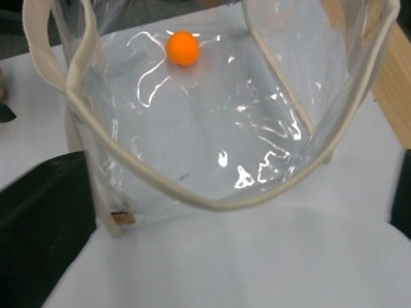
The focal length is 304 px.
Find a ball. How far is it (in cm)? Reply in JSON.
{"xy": [183, 49], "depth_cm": 36.1}
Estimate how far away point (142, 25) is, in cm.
40.3
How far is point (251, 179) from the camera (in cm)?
33.3
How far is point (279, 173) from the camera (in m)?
0.34
